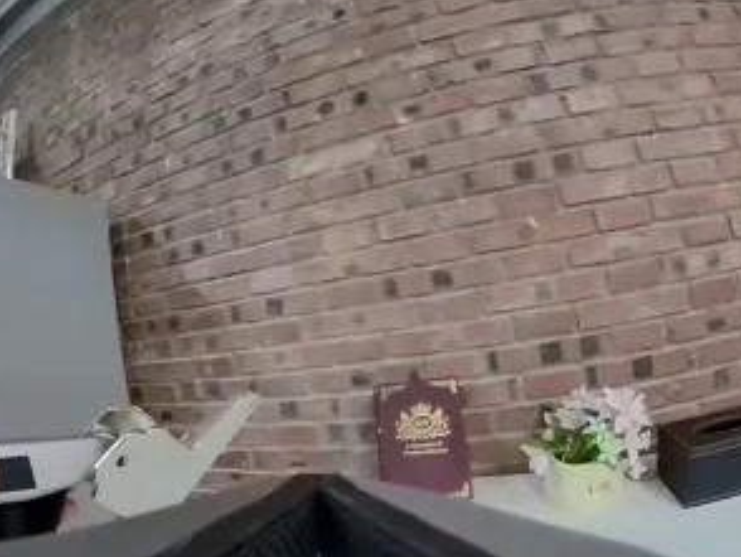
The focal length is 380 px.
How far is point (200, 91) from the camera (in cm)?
91.8
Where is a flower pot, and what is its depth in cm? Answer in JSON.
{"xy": [578, 490], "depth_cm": 48.1}
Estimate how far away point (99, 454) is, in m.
0.195
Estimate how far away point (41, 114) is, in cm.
117.8
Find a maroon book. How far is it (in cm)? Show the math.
Position in the image: (422, 414)
Endpoints: (379, 442), (465, 436)
Size in the image = √((465 − 379)² + (442 − 436)²) = 86 px
Physical size ≈ 15.4 cm
Distance from the camera = focal length × physical size ÷ size in the image = 380 × 15.4 ÷ 86 = 68.0 cm
